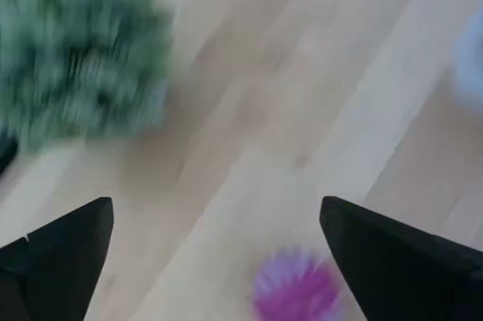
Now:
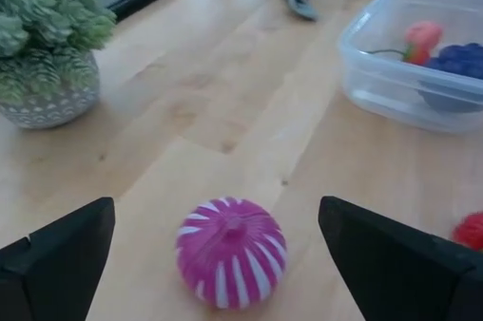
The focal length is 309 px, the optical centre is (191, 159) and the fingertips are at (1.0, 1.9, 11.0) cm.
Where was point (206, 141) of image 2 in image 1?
[276, 154]
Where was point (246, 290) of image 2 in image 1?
out of view
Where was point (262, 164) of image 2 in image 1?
[335, 184]
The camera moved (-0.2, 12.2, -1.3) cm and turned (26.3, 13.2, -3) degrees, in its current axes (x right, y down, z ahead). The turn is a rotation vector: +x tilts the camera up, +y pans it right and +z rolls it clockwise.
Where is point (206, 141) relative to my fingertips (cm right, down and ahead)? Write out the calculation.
In image 1: (276, 154)
Lens distortion: small
Without the rotation = (276, 154) rotated by (-26.3, -13.2, 3) degrees = (203, 306)
Parallax in y = 306 − 141 = 165 px
Pixels from centre = 306 − 159 = 147 px
Depth = (focal length × move down − pixels from centre × move ahead) ÷ parallax = (309 × 12.2 − 147 × (-1.3)) ÷ 165 = (3769.8 − (-191.1)) ÷ 165 = 3960.9 ÷ 165 = 24.0 cm
Right of the camera = (x − centre x) × depth ÷ focal length = (206 − 191) × 24.0 ÷ 309 = 1.2 cm
Down from the camera = (y − centre y) × depth ÷ focal length = (141 − 159) × 24.0 ÷ 309 = -1.4 cm
From the fingertips = (right, down, depth) − fingertips = (1.2, -1.4, 24.0) − (1.0, 1.9, 11.0) = (0.2, -3.3, 13.0) cm
Would closing now pinch that exact spot? no
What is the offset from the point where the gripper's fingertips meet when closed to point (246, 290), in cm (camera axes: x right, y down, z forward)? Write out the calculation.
In image 1: out of view, so can't triangulate
Depth ≈ 13.5 cm
Right of the camera = (x − centre x) × depth ÷ focal length = (246 − 191) × 13.5 ÷ 309 = 2.4 cm
Down from the camera = (y − centre y) × depth ÷ focal length = (290 − 159) × 13.5 ÷ 309 = 5.7 cm
From the fingertips = (right, down, depth) − fingertips = (2.4, 5.7, 13.5) − (1.0, 1.9, 11.0) = (1.4, 3.8, 2.5) cm
Would closing now pinch that exact spot? no
